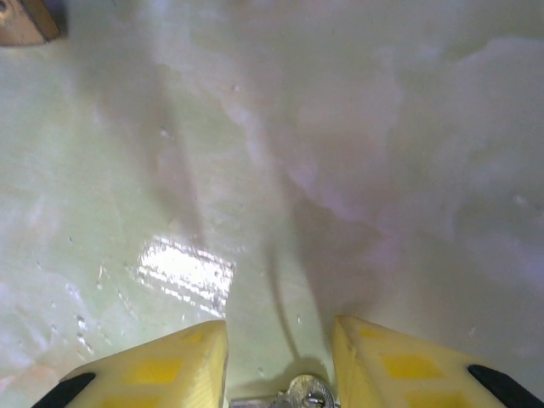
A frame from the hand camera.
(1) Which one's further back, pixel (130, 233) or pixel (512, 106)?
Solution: Pixel (130, 233).
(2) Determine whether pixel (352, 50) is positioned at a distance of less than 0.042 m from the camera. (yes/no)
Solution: No.
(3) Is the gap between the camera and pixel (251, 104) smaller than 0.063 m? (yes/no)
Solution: No.
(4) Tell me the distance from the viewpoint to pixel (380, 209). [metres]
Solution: 0.088 m.
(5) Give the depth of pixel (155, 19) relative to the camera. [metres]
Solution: 0.100 m.
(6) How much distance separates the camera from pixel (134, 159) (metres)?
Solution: 0.106 m.
